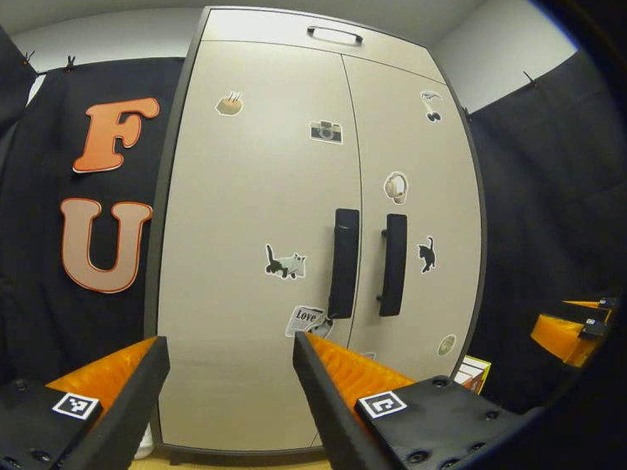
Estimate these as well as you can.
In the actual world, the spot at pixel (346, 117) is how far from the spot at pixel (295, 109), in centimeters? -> I get 8.0 cm.
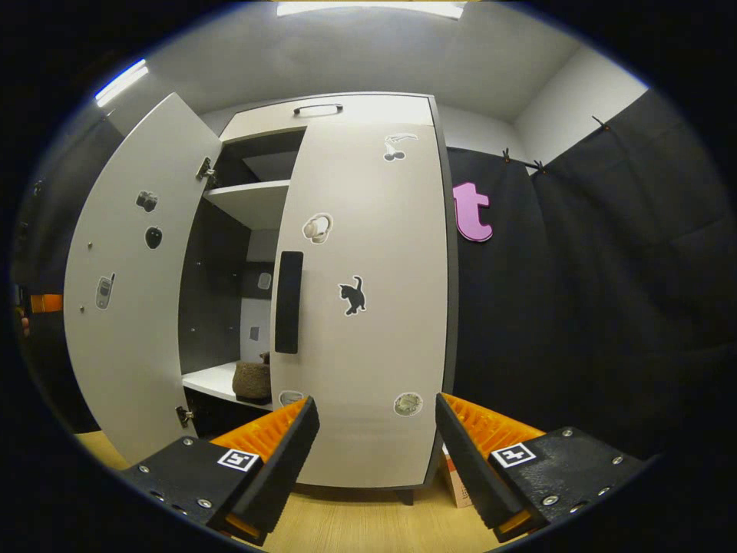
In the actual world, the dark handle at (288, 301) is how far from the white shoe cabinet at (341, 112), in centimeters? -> I get 47.4 cm.
